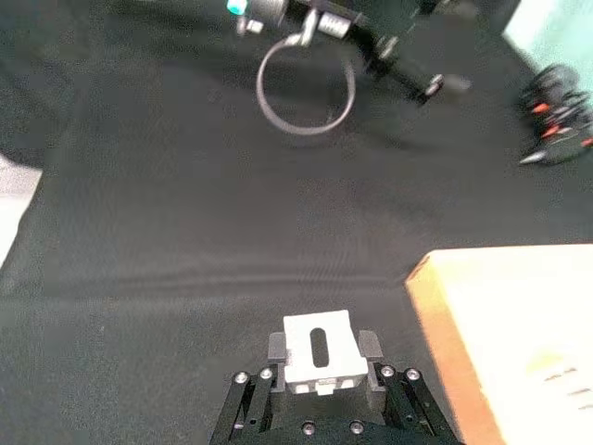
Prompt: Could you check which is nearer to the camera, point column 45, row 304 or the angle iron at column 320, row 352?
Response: the angle iron at column 320, row 352

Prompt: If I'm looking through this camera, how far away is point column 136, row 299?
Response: 22.7 centimeters

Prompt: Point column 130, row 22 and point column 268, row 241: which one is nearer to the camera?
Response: point column 268, row 241

